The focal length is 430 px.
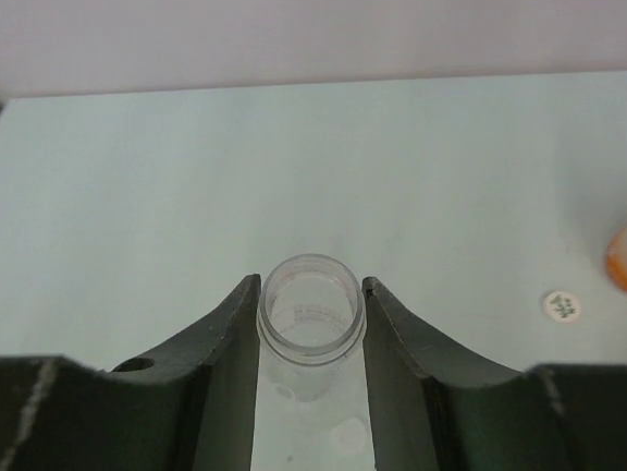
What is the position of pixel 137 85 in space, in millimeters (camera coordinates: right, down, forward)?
(-268, -228, 648)

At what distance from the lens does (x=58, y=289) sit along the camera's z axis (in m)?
0.51

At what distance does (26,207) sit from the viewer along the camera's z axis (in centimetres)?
58.6

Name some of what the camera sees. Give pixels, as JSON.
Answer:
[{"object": "clear bottle", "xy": [311, 324]}]

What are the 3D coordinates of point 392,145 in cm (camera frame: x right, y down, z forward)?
(9.4, -10.6, 50.5)

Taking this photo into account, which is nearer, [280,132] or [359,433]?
[359,433]

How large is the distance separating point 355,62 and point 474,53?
145 millimetres

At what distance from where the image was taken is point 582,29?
0.46m

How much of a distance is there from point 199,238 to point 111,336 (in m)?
0.14

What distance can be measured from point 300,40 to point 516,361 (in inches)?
17.10

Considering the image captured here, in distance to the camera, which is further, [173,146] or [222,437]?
[173,146]

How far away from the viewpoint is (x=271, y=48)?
0.55 meters

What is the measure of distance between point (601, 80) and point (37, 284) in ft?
2.35

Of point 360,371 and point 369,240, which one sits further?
point 369,240

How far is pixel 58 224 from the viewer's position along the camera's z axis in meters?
0.56

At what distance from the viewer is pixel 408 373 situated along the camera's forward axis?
0.07 meters

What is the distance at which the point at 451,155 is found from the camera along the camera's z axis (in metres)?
0.48

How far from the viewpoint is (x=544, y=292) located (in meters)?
0.39
